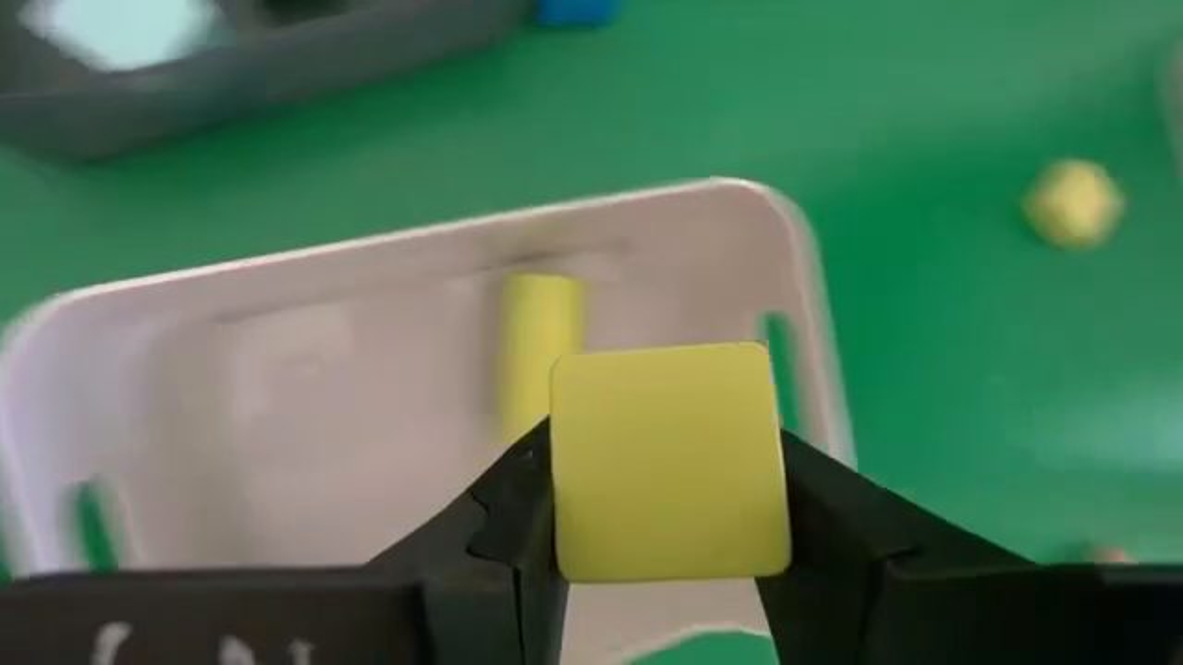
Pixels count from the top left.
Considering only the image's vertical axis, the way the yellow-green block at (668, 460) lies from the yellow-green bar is down.
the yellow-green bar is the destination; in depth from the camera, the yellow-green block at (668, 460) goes farther
